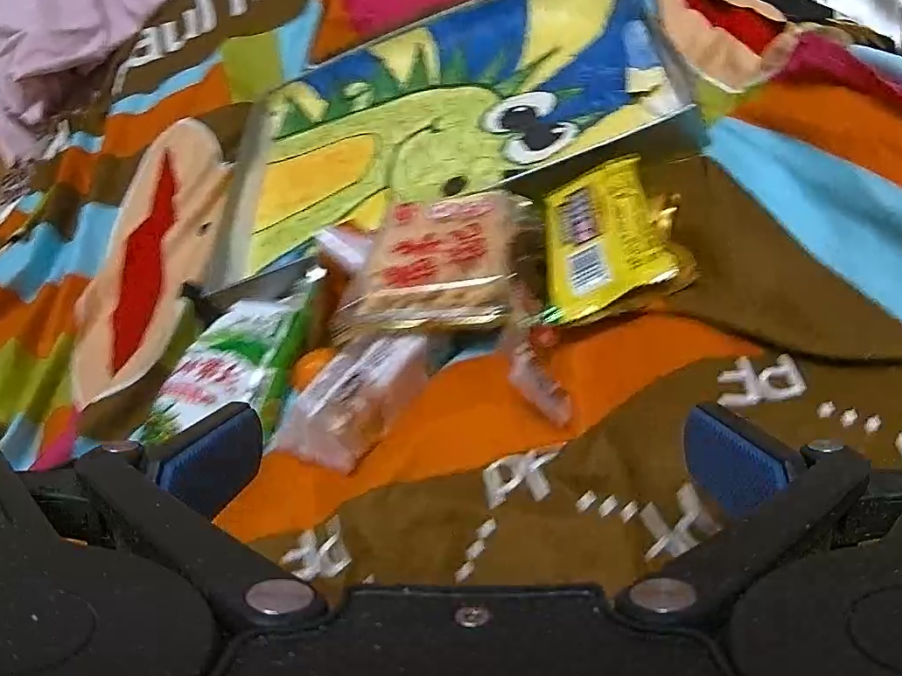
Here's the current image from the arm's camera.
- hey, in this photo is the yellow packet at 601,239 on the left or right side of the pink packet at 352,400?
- right
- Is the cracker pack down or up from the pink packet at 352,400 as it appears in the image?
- up
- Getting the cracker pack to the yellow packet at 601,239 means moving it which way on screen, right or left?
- right
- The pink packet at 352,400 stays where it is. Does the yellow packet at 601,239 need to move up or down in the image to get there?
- down
